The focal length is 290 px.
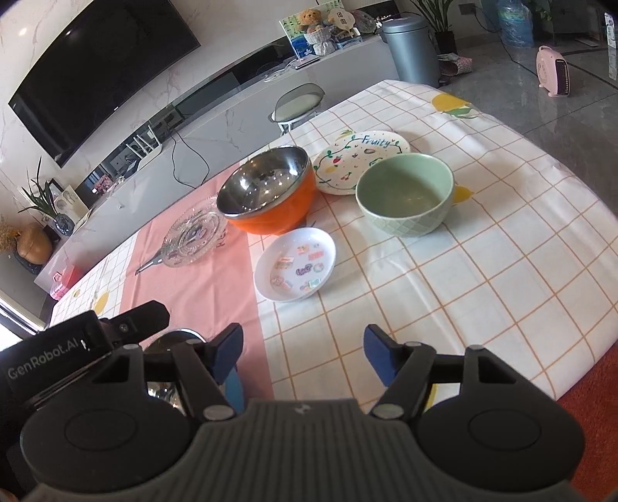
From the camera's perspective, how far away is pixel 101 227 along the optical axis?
5.125 ft

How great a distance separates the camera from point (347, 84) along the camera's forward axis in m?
1.33

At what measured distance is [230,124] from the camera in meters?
1.38

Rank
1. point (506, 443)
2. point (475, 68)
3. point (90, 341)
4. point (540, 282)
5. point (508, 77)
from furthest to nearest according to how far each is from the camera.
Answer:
point (475, 68)
point (508, 77)
point (540, 282)
point (90, 341)
point (506, 443)

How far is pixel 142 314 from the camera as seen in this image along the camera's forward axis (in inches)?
5.18

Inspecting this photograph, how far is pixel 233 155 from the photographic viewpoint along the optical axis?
4.936ft

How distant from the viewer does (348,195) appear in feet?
1.17

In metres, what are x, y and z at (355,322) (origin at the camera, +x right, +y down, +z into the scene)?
(0.046, 0.055, 0.253)

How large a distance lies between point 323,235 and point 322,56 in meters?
1.44

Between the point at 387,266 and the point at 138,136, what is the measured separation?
5.830ft

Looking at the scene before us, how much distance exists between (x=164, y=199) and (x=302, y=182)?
1557 mm

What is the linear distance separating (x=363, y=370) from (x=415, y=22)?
1489 millimetres

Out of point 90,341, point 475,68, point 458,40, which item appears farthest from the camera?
point 458,40

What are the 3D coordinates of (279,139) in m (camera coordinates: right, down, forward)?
(-0.051, -0.243, 0.549)

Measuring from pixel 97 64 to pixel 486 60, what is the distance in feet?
7.54

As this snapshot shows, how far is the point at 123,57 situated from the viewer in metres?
1.04

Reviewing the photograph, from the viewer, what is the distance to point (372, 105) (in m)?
0.48

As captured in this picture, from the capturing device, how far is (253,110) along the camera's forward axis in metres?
1.35

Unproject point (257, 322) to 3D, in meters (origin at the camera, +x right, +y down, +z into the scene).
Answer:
(-0.050, 0.065, 0.301)

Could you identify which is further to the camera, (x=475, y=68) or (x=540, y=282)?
(x=475, y=68)

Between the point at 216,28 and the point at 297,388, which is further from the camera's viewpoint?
the point at 216,28

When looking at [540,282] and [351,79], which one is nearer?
[540,282]

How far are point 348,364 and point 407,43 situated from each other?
146.4 centimetres
